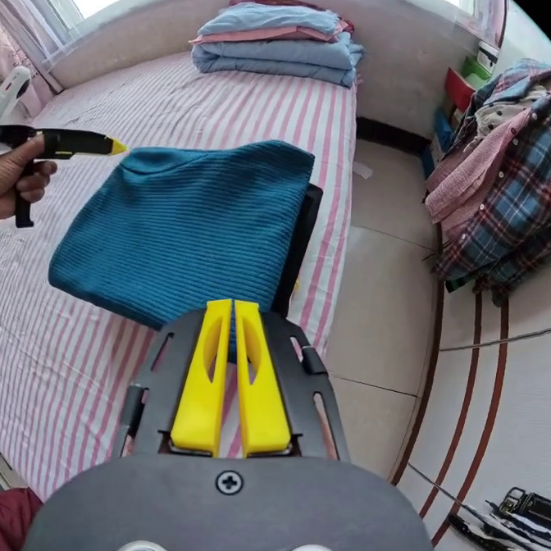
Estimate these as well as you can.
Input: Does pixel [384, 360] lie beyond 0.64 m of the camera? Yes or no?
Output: yes
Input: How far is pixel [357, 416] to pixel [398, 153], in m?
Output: 1.412 m
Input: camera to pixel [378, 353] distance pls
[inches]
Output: 33.8 in
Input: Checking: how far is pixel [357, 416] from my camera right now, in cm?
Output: 77.4 cm
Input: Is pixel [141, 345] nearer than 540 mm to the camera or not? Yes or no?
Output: yes
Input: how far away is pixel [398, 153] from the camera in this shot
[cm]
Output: 122.3 cm
